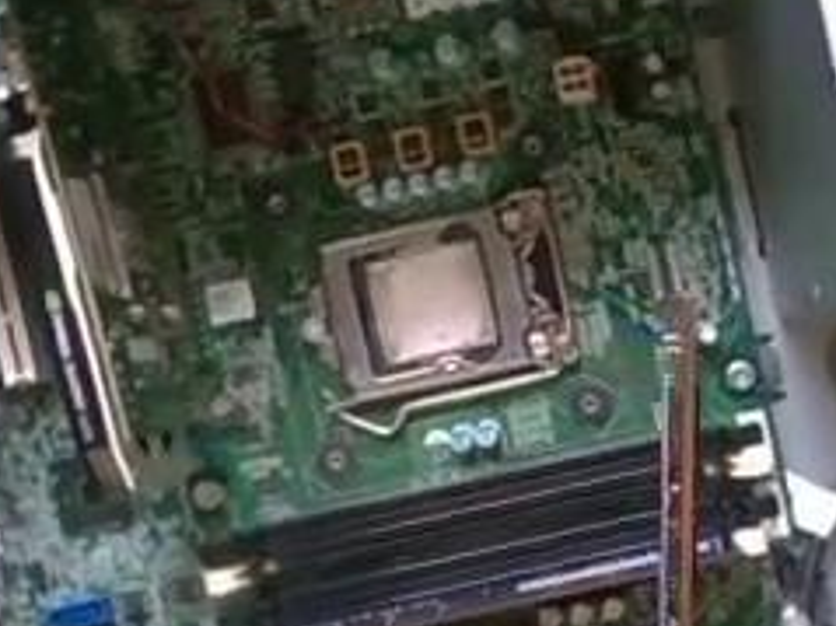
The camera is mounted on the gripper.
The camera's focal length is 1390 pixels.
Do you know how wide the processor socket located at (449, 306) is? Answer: approximately 6.5 centimeters
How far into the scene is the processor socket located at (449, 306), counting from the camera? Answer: approximately 39.1 centimeters
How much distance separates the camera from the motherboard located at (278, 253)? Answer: approximately 39.7 centimeters
